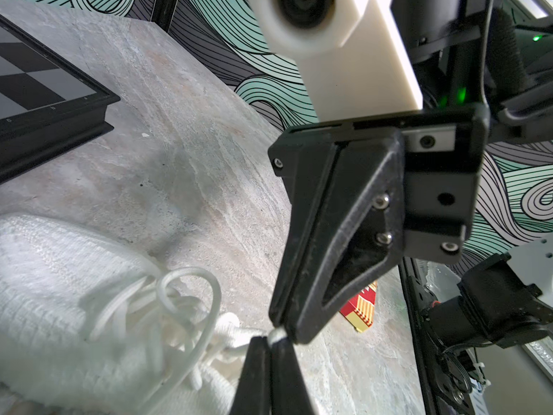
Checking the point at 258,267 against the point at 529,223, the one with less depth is the point at 258,267.
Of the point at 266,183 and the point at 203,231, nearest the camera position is the point at 203,231.
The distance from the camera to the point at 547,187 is 55 cm.
